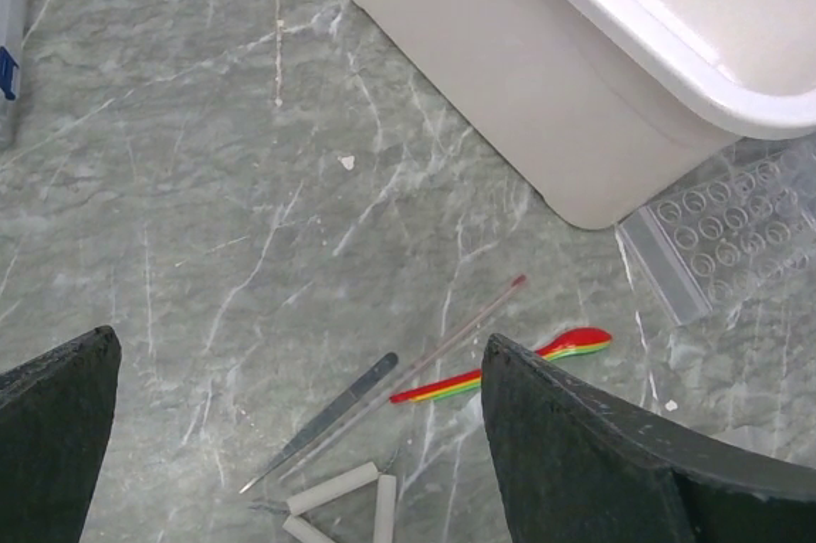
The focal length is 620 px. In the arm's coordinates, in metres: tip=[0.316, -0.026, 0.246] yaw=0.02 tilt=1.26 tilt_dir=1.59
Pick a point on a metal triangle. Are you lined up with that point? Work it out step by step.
Metal triangle: pixel (346, 522)
Where the gripper would land if lowered straight down: (306, 440)
Gap right in the image ≈ 0.025 m
Gap up in the image ≈ -0.046 m
Image right, in the arm's axes = (cos(yaw), sin(yaw)) = (cos(0.02), sin(0.02)) = (1.000, 0.020)
Image up, in the arm's axes = (-sin(yaw), cos(yaw)) = (-0.020, 1.000)
Move = gap right · image right + gap up · image up = 0.025 · (1.000, 0.020) + (-0.046) · (-0.020, 1.000) = (0.026, -0.045) m
Goal = tip + move = (0.316, -0.026) + (0.026, -0.045) = (0.342, -0.071) m
Length of the move = √(0.026² + (-0.045)²) = 0.052 m
Lined up (within 0.02 m)? 0.052 ≥ 0.02, so no
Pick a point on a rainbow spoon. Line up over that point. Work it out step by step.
Rainbow spoon: pixel (578, 342)
Where the gripper would land if lowered straight down: (306, 440)
Gap right in the image ≈ 0.168 m
Gap up in the image ≈ 0.061 m
Image right, in the arm's axes = (cos(yaw), sin(yaw)) = (cos(0.02), sin(0.02)) = (1.000, 0.020)
Image up, in the arm's axes = (-sin(yaw), cos(yaw)) = (-0.020, 1.000)
Move = gap right · image right + gap up · image up = 0.168 · (1.000, 0.020) + 0.061 · (-0.020, 1.000) = (0.167, 0.064) m
Goal = tip + move = (0.316, -0.026) + (0.167, 0.064) = (0.483, 0.038) m
Length of the move = √(0.167² + 0.064²) = 0.179 m
Lined up before moving (within 0.02 m)? 0.179 ≥ 0.02, so no
